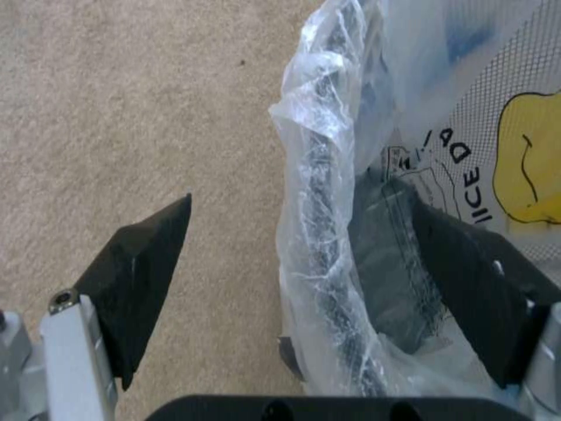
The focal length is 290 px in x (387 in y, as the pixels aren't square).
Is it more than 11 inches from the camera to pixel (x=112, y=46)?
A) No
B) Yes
B) Yes
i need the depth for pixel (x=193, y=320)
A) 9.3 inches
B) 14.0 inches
B) 14.0 inches
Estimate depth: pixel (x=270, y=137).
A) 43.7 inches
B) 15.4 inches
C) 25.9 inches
B) 15.4 inches
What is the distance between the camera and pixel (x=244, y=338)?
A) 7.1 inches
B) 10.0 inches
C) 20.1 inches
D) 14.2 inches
D) 14.2 inches
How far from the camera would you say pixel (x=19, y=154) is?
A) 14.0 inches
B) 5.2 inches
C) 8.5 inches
A) 14.0 inches
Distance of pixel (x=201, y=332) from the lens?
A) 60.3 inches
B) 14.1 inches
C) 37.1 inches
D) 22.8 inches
B) 14.1 inches
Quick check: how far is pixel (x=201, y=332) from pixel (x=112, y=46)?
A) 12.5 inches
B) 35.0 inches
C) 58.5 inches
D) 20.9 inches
A) 12.5 inches
